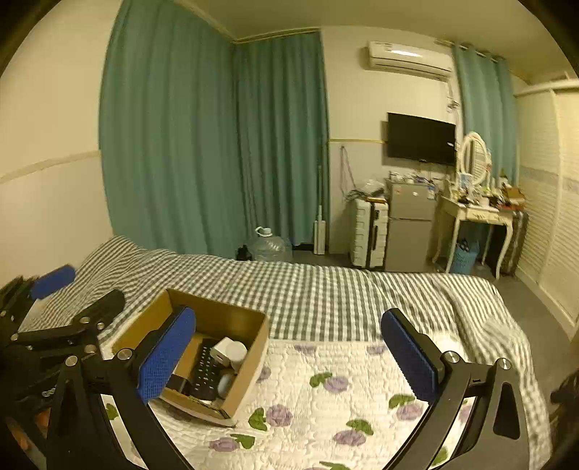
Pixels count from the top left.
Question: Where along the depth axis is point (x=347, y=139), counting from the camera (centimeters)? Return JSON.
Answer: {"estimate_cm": 191}

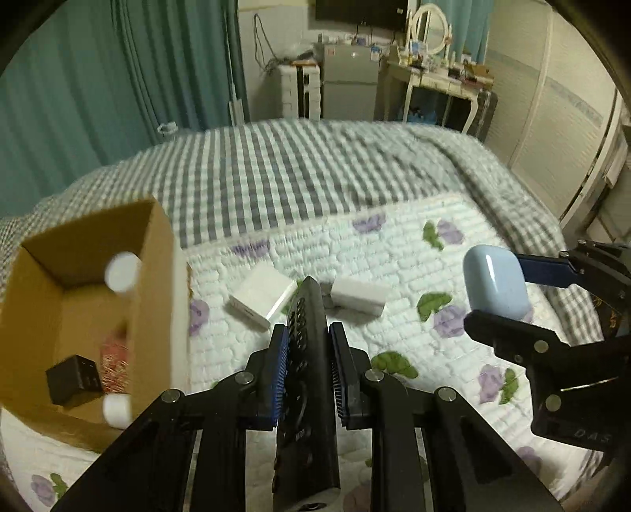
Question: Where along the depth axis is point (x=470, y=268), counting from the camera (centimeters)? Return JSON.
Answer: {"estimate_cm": 11}

